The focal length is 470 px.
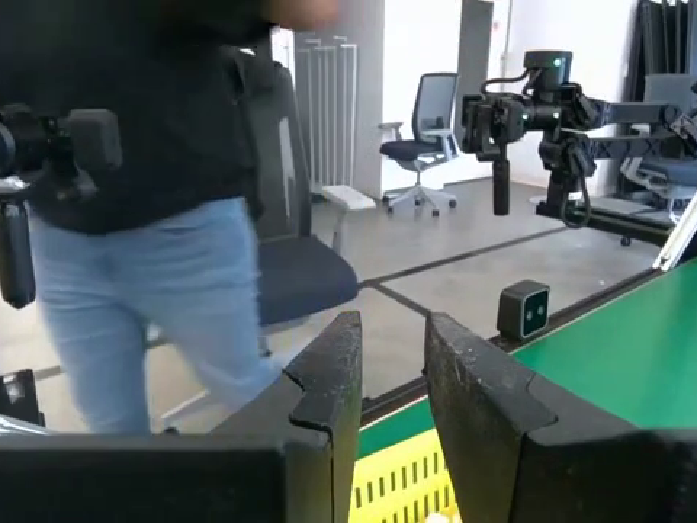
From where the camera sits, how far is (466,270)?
287.5cm

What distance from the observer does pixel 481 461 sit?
7.2 centimetres

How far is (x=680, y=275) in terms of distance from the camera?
2.015 feet

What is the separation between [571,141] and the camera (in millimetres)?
813

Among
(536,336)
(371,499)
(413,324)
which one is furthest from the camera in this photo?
(413,324)

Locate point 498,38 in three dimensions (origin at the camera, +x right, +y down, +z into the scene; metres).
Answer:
(1.431, -2.118, 4.421)

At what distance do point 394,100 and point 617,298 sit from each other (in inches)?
143.16

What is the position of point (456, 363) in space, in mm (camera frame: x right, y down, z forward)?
(19, 18, 81)

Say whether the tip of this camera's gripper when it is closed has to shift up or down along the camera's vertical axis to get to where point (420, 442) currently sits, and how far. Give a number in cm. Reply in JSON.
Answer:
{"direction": "down", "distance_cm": 7.9}

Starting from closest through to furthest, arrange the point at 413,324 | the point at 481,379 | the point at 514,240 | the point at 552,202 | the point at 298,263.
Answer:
the point at 481,379, the point at 552,202, the point at 298,263, the point at 413,324, the point at 514,240

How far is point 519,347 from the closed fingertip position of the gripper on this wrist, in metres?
0.372

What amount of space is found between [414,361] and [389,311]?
1.495 ft

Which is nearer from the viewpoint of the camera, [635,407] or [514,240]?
[635,407]

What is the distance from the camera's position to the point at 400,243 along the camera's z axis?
132.79 inches

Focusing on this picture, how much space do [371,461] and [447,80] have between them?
407.1cm

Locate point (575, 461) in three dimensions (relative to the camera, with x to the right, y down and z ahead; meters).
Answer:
(0.023, 0.021, 0.048)

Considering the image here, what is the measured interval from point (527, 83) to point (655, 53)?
144.82 inches

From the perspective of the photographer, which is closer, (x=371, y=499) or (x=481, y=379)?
(x=481, y=379)

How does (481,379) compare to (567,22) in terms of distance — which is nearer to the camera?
(481,379)

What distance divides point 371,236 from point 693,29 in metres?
2.914

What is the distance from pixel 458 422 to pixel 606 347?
0.430 meters

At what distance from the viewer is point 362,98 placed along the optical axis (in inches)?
153.96

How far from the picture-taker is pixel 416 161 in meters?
4.046

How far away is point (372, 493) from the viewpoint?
0.793ft

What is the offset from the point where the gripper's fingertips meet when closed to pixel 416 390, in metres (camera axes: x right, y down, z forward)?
(0.046, 0.095, 0.305)

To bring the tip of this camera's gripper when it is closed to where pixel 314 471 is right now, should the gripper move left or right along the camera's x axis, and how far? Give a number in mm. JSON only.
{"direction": "left", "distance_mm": 17}

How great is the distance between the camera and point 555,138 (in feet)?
2.777
